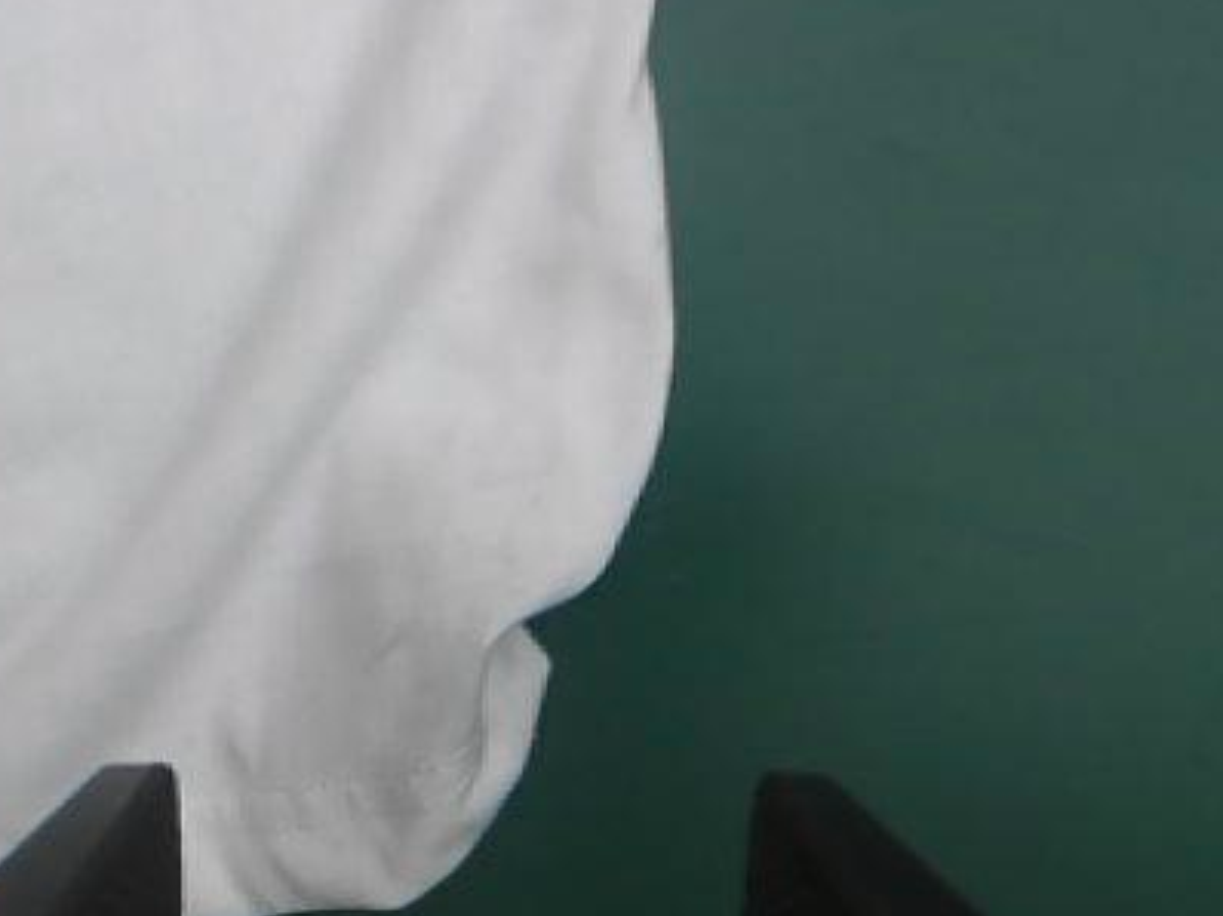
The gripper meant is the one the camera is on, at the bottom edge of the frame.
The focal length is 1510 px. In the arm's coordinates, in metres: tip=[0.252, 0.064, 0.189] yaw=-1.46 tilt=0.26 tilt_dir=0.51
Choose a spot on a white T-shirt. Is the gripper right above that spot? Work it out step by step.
White T-shirt: at (69, 259)
Spot straight below the gripper: (527, 609)
Gap right in the picture ~ -0.068 m
Gap up in the picture ~ 0.051 m
Picture right, in the arm's axes = (cos(yaw), sin(yaw)) = (cos(-1.46), sin(-1.46)) = (0.111, -0.994)
Picture up, in the arm's axes = (-sin(yaw), cos(yaw)) = (0.994, 0.111)
Move = gap right * picture right + gap up * picture up = -0.068 * (0.111, -0.994) + 0.051 * (0.994, 0.111) = (0.043, 0.073) m
Target = tip + move = (0.252, 0.064) + (0.043, 0.073) = (0.295, 0.137) m
Length of the move = sqrt(0.043**2 + 0.073**2) = 0.085 m
Lined up (within 0.02 m)? 0.085 >= 0.02, so no
